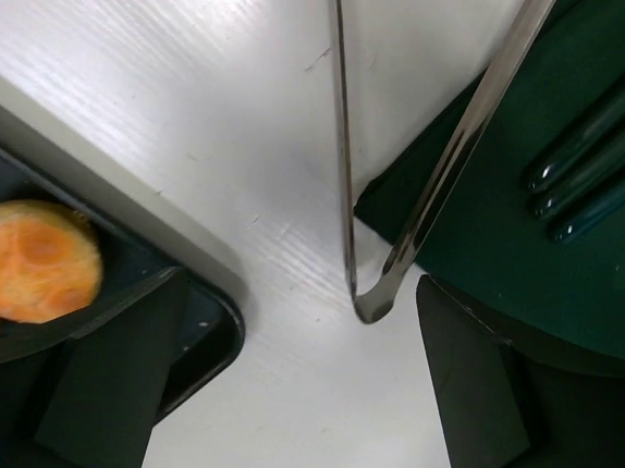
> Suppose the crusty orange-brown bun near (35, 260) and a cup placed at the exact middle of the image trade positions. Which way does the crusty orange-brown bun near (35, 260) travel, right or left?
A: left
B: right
B
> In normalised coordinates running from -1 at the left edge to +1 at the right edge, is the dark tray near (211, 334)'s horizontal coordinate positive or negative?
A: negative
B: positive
A
